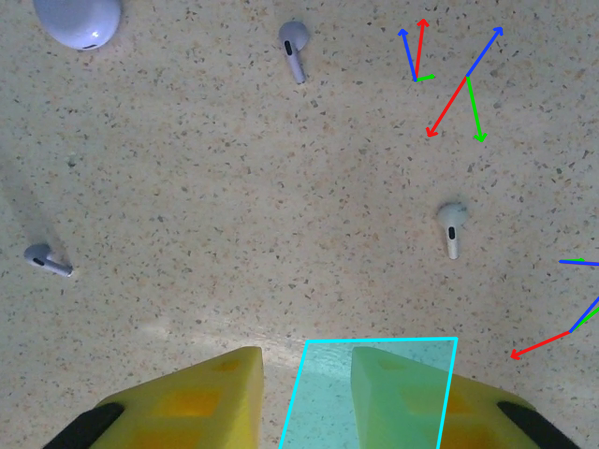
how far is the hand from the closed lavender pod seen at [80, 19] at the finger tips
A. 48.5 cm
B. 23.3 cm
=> B
